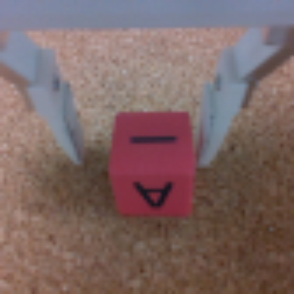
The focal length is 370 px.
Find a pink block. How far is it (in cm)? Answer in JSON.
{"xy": [152, 166], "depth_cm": 14.8}
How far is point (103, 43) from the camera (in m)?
0.261
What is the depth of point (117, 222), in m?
0.173
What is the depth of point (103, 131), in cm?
20.9
